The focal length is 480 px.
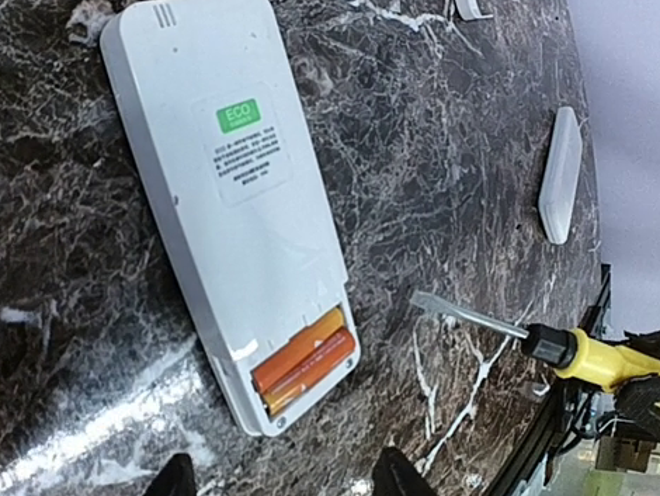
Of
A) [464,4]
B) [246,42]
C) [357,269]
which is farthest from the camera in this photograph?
[464,4]

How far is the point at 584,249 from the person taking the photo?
20.42 inches

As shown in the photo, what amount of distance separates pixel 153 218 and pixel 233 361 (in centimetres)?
4.7

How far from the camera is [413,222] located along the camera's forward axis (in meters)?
0.23

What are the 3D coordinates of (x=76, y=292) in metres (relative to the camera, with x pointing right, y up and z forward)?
(-0.065, -0.013, 0.113)

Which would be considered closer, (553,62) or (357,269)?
(357,269)

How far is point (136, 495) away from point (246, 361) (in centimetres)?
5.5

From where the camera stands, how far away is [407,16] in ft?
0.74

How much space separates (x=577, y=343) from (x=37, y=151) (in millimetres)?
184

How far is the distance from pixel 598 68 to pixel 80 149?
67.3 centimetres

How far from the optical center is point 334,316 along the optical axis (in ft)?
0.54

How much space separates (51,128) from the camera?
105mm

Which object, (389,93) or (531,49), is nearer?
(389,93)

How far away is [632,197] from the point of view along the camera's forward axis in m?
0.61

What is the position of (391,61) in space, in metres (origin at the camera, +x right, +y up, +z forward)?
(0.030, 0.087, 0.214)

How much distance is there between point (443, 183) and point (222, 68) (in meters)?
0.15

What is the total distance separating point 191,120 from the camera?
0.387ft

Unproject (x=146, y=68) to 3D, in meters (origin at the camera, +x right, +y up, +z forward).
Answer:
(-0.045, 0.044, 0.107)

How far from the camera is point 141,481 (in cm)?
12.7

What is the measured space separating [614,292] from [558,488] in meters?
0.32

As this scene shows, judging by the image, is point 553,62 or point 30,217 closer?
point 30,217

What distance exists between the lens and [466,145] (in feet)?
0.89

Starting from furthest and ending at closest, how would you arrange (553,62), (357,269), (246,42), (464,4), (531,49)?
(553,62) > (531,49) > (464,4) > (357,269) > (246,42)
